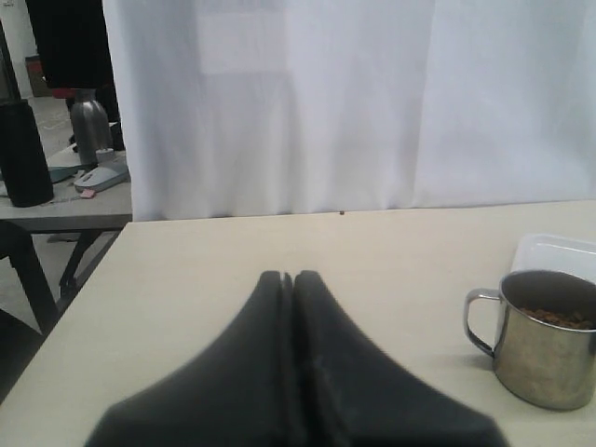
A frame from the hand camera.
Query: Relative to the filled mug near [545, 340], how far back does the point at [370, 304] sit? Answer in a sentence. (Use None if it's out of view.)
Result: Relative to the camera, the point at [370, 304] is deeper than the filled mug near [545, 340] by 15.0 centimeters.
